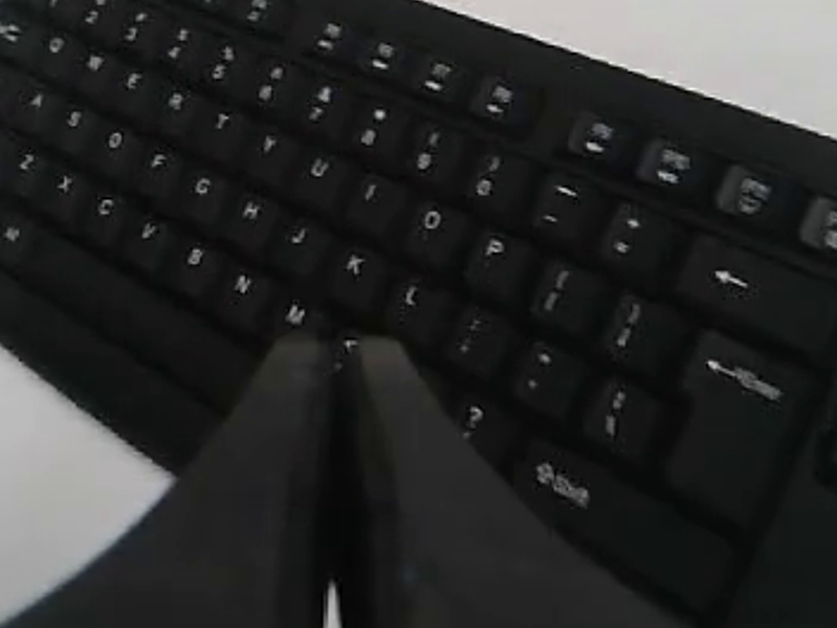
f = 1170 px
Left or right of the gripper: the keyboard near (769, 360)? -> Right.
How far must you still advance to be level with the keyboard near (769, 360)? -> Around 0.12 m.
